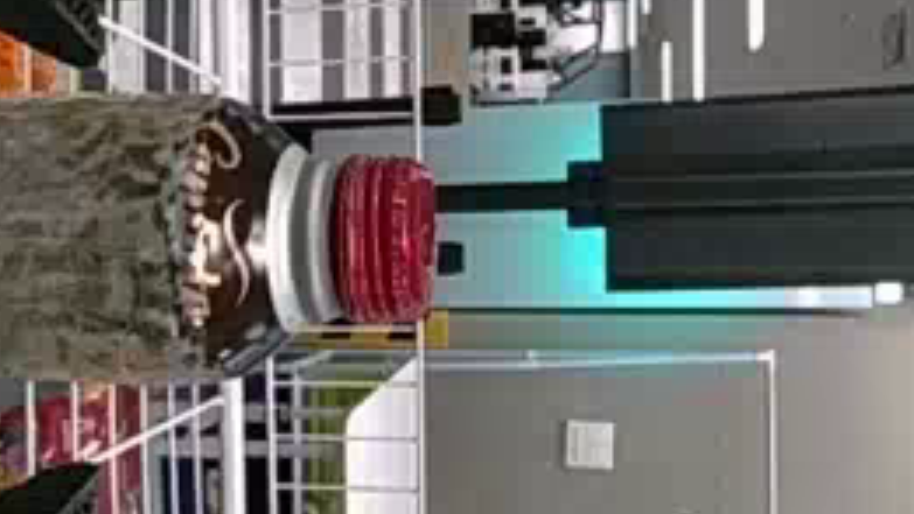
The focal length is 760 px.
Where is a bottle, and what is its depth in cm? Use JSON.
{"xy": [110, 239], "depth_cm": 14.4}
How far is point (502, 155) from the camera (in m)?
2.067
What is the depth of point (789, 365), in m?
1.895
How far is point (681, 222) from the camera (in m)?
1.266
